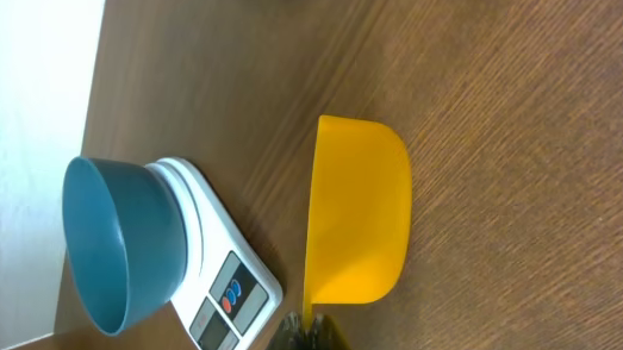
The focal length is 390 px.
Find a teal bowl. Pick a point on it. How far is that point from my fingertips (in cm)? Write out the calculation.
Where the fingertips would meet: pixel (312, 332), depth ≈ 9.5 cm
Teal bowl: pixel (122, 216), depth ≈ 30.3 cm
Ahead = object depth − fingertip depth = 30.3 − 9.5 = 20.8 cm
Right of the fingertips ≈ -15.0 cm
Down from the fingertips ≈ -1.5 cm
Total distance = √(ahead² + right² + down²) = √(20.8² + (-15.0)² + (-1.5)²) = 25.7 cm
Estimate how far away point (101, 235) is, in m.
0.424
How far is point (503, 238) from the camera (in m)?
0.203
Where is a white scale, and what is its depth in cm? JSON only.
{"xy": [228, 297], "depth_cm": 35.7}
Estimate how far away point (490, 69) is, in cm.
19.7
